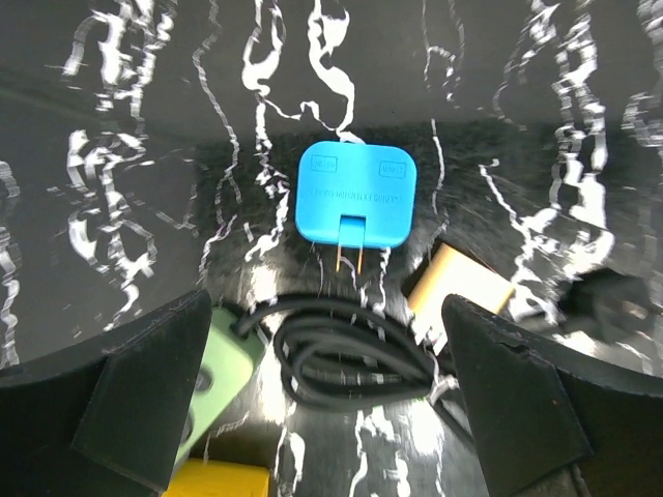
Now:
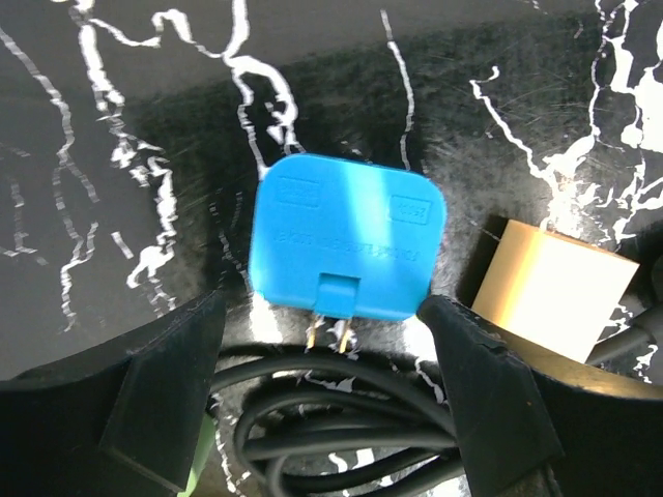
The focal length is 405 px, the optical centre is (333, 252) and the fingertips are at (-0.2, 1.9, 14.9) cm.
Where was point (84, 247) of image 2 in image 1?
[224, 229]
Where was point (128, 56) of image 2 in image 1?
[281, 122]
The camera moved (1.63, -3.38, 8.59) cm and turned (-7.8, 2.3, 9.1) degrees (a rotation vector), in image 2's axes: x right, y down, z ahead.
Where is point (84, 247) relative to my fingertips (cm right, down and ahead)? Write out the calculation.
Match in image 1: (224, 229)
Lens distortion: small
Corrected for the turn = (224, 229) rotated by (7.8, -2.3, -9.1) degrees = (198, 192)
Parallax in x = 198 - 84 = 114 px
Pixels from centre = 198 - 333 = -135 px
Depth = (focal length × move right - pixels from centre × move ahead) / parallax = (405 × 1.63 - (-135) × 8.59) / 114 = (660.15 - (-1159.65)) / 114 = 1819.8 / 114 = 16.0 cm
Right of the camera = (x - centre x) × depth / focal length = (84 - 333) × 16.0 / 405 = -9.8 cm
Down from the camera = (y - centre y) × depth / focal length = (247 - 252) × 16.0 / 405 = -0.2 cm
From the fingertips = (right, down, depth) - fingertips = (-9.8, -0.2, 16.0) - (-0.2, 1.9, 14.9) = (-9.6, -2.1, 1.1) cm
Between the fingers? no
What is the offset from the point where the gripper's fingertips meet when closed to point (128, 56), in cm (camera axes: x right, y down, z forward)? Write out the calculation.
Match in image 1: (281, 122)
Lens distortion: small
Corrected for the turn = (281, 122) rotated by (7.8, -2.3, -9.1) degrees = (235, 69)
Parallax in x = 235 - 128 = 107 px
Pixels from centre = 235 - 333 = -98 px
Depth = (focal length × move right - pixels from centre × move ahead) / parallax = (405 × 1.63 - (-98) × 8.59) / 107 = (660.15 - (-841.82)) / 107 = 1501.97 / 107 = 14.0 cm
Right of the camera = (x - centre x) × depth / focal length = (128 - 333) × 14.0 / 405 = -7.1 cm
Down from the camera = (y - centre y) × depth / focal length = (56 - 252) × 14.0 / 405 = -6.8 cm
From the fingertips = (right, down, depth) - fingertips = (-7.1, -6.8, 14.0) - (-0.2, 1.9, 14.9) = (-6.9, -8.7, -0.9) cm
Between the fingers? no
